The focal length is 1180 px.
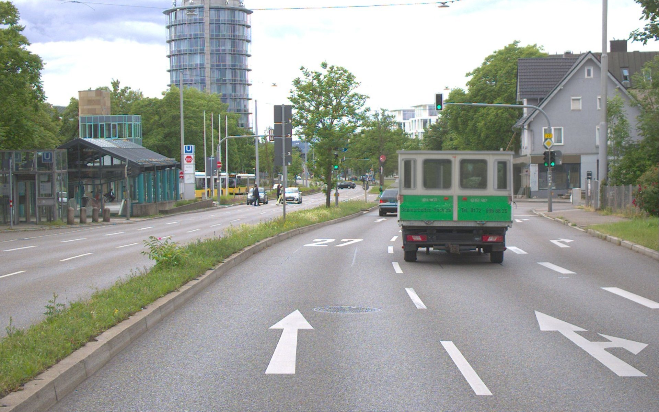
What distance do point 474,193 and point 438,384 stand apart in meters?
13.1

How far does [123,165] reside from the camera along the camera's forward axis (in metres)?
67.9

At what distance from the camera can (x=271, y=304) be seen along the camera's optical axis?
1530 cm

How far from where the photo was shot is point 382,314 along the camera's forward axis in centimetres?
1406

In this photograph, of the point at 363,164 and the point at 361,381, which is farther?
the point at 363,164

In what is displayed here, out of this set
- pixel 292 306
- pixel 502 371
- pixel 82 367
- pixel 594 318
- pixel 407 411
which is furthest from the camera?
pixel 292 306

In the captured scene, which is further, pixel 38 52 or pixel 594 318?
pixel 38 52

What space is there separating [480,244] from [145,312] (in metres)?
10.9

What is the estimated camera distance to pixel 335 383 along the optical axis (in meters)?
9.24

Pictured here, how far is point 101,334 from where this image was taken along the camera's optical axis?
34.0 ft

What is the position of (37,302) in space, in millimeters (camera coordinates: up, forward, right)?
(-1355, 15956, -3928)

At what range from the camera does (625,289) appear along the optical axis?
17.6m

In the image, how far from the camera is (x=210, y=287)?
1671 centimetres

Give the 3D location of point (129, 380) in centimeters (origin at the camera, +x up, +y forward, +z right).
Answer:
(-141, 932, -156)

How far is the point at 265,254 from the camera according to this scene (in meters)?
25.6

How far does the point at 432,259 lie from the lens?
22249mm

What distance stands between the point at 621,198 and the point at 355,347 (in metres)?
43.7

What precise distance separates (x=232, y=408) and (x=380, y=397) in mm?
1148

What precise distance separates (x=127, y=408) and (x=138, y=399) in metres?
0.28

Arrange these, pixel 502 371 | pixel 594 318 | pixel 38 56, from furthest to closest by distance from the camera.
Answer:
pixel 38 56 > pixel 594 318 > pixel 502 371

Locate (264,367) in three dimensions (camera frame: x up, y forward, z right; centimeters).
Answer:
(-140, 1000, -54)

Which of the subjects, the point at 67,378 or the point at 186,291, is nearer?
the point at 67,378

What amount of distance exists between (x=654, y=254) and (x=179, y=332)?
16002 millimetres
